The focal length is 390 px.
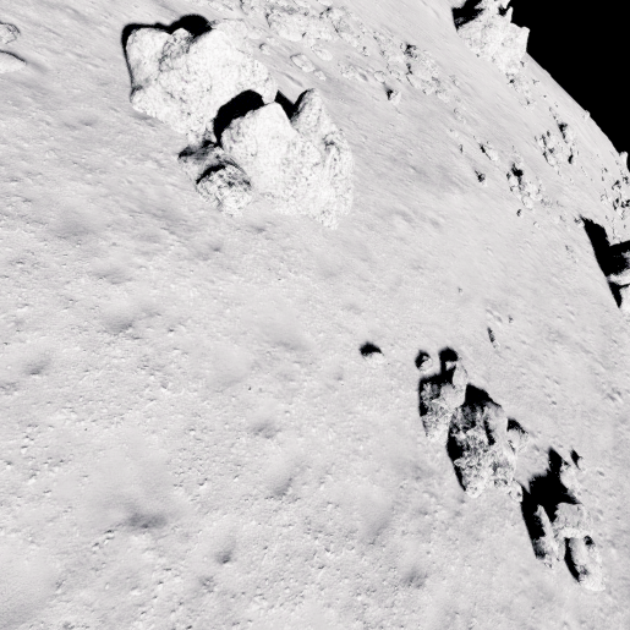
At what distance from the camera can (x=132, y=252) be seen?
320 inches

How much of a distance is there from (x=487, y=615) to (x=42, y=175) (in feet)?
42.1

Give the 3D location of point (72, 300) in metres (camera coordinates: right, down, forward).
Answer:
(-4.26, -0.29, 7.13)

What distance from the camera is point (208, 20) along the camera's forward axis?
13579 millimetres

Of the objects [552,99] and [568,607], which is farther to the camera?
[552,99]

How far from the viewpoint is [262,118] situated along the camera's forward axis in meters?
9.20

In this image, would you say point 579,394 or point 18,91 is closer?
point 18,91

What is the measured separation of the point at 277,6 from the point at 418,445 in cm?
1858

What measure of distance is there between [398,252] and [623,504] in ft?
37.3

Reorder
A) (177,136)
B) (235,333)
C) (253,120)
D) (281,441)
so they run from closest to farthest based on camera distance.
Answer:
1. (281,441)
2. (235,333)
3. (253,120)
4. (177,136)

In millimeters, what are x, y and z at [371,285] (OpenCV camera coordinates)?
(1689, -899, 11484)

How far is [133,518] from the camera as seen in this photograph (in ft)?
20.2

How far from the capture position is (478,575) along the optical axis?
8784 mm

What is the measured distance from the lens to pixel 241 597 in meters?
6.38

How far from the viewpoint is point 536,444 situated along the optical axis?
1212 cm

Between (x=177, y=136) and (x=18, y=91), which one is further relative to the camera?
(x=177, y=136)

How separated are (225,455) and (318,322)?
152 inches

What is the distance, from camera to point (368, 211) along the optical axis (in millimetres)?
13160

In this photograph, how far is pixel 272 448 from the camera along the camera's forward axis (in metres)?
7.74

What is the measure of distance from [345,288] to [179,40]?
24.8 feet

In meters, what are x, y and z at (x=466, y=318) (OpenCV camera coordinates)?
(5.27, 0.09, 13.32)

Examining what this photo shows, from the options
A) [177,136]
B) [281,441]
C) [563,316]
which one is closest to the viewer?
[281,441]

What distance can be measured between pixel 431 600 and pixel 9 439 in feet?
25.9
